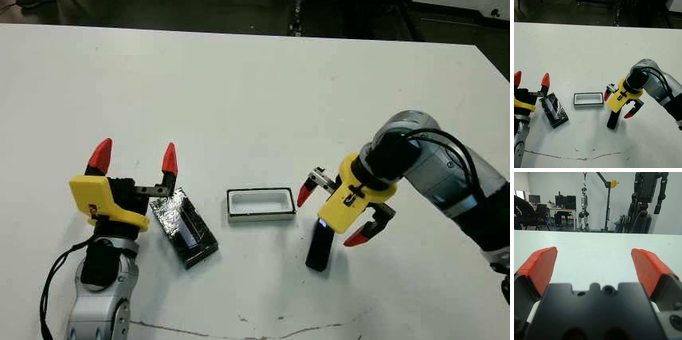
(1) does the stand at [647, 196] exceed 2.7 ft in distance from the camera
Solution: yes
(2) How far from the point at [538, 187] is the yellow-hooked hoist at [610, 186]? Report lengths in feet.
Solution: The Euclidean distance from the yellow-hooked hoist at [610, 186] to the point at [538, 187] measures 8.5 ft.
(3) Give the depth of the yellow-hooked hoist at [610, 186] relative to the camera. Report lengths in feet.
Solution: The yellow-hooked hoist at [610, 186] sits 7.9 ft from the camera.
